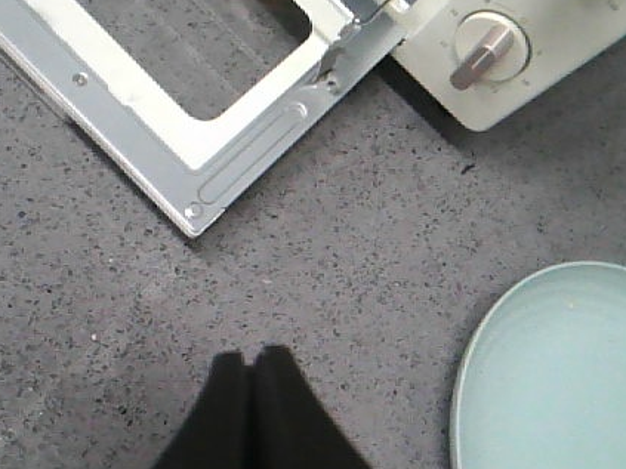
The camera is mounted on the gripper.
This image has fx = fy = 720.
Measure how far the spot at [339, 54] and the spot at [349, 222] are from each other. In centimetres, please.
8.7 cm
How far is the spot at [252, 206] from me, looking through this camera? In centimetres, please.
36.3 cm
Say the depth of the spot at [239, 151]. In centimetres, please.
32.9 cm
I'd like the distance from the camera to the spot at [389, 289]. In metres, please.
0.379 m
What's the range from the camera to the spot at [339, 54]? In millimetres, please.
364 mm
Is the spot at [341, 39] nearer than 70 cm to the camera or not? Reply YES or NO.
YES
